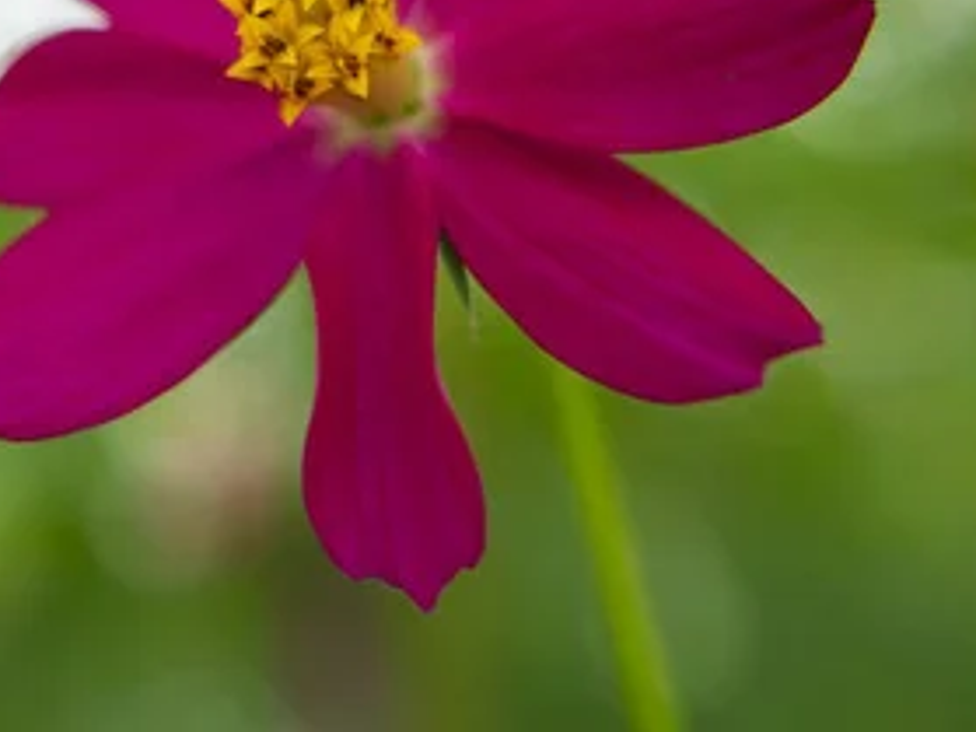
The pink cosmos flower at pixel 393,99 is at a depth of 19.6 centimetres.
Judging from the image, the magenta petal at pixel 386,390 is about 2.5 centimetres long.
